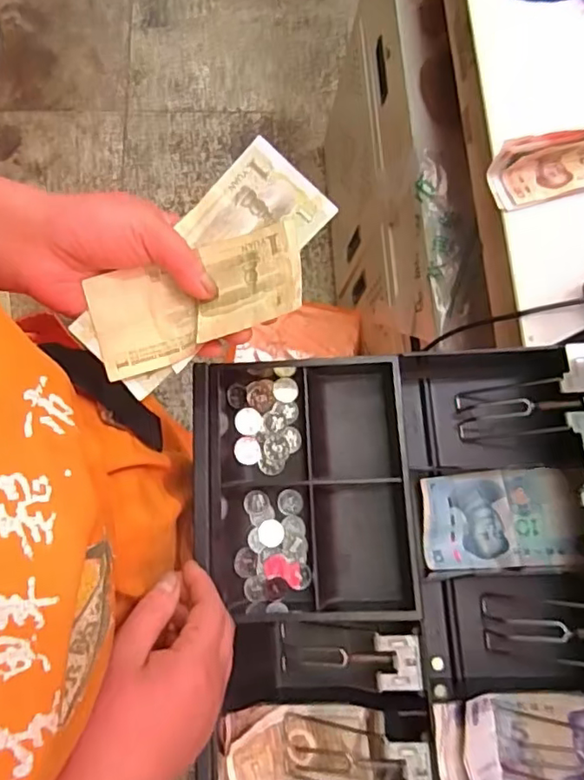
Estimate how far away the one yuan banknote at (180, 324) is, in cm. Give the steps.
Endpoints: (92, 336), (301, 273)
True size: about 12.3 cm
Size in the image = sqrt((301 - 92)^2 + (336 - 273)^2) = 218 px
Focal length: about 580 px
Depth = focal length * true size / size in the image = 580 * 12.3 / 218 = 32.7 cm
